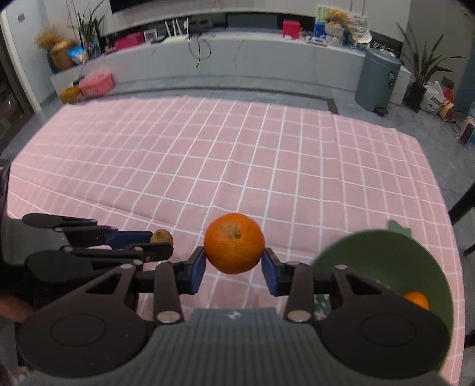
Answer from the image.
(1) the pitted peel at (234,242), width
Use m.
Solution: 0.038 metres
(2) The white grid at (267,167) and the pitted peel at (234,242): which is further from the camera?
Solution: The white grid
